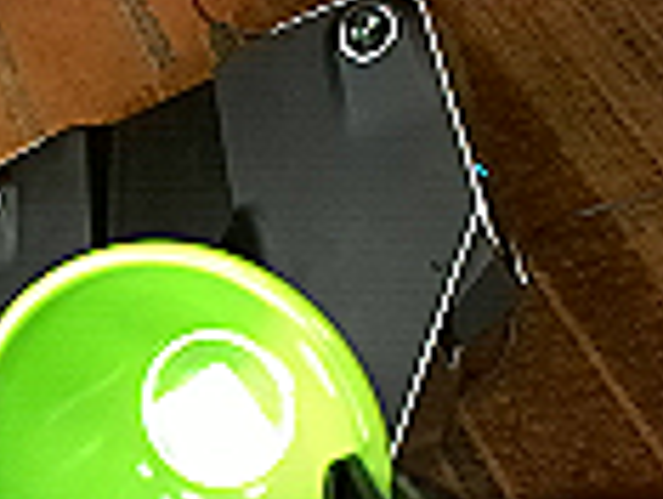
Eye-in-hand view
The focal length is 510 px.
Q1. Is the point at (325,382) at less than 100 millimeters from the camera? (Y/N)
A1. N

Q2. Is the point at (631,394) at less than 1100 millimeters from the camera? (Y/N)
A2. Y

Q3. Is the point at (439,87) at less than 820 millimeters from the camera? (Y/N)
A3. Y

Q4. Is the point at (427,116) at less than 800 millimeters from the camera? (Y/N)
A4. Y

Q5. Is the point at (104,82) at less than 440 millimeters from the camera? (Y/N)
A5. N

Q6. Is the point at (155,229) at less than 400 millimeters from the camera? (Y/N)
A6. N

